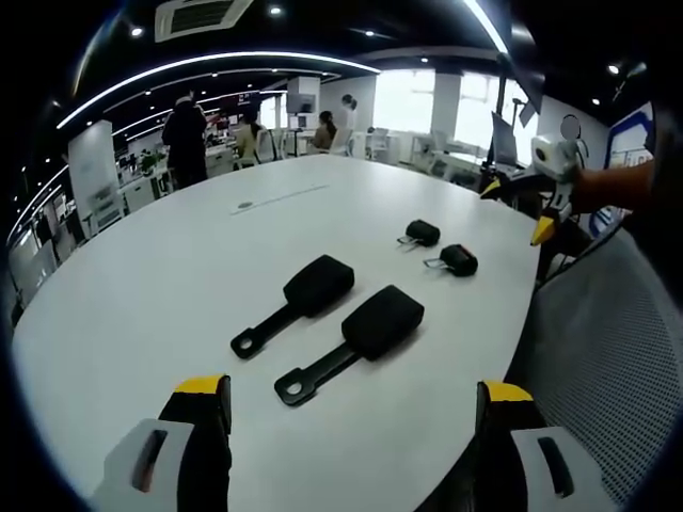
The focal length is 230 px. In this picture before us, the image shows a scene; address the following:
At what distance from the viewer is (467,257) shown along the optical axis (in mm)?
301

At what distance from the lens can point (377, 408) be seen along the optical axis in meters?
0.164

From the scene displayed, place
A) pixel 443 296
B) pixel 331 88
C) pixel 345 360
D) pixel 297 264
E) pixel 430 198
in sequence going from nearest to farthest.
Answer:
1. pixel 345 360
2. pixel 443 296
3. pixel 297 264
4. pixel 430 198
5. pixel 331 88

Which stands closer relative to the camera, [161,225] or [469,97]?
[161,225]

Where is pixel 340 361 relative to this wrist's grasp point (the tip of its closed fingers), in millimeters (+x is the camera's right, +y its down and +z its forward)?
(-13, 23, 80)

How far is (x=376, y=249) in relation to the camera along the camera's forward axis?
13.72 inches

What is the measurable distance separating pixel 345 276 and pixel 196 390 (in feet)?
0.657

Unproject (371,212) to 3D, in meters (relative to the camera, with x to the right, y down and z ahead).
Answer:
(0.041, -0.123, 0.456)

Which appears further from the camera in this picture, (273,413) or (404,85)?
(404,85)

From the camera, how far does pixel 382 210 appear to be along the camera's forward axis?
465 mm

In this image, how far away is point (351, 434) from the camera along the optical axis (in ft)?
0.475

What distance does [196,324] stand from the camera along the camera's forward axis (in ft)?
0.701

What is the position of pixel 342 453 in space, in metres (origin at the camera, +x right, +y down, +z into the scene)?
(-0.008, 0.139, 0.132)

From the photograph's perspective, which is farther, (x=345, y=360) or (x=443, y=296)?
(x=443, y=296)

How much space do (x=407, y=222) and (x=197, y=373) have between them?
41.8cm

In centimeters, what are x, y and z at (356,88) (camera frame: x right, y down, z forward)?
(10.8, -395.5, 367.4)

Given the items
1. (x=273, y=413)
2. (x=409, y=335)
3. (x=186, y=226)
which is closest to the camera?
(x=273, y=413)

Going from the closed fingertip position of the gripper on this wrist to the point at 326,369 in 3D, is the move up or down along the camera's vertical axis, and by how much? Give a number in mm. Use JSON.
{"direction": "down", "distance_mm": 28}

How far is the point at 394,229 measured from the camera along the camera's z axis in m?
0.400

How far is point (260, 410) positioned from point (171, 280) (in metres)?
0.254

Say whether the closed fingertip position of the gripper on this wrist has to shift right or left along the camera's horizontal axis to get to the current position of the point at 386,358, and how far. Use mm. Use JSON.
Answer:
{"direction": "right", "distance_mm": 30}

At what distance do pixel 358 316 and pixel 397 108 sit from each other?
463.3cm

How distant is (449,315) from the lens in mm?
247

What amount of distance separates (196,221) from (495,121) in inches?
46.50

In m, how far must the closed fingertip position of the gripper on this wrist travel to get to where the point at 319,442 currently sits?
0.082

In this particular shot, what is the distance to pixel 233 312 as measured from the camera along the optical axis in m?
0.235

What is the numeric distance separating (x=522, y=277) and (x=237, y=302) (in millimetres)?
438
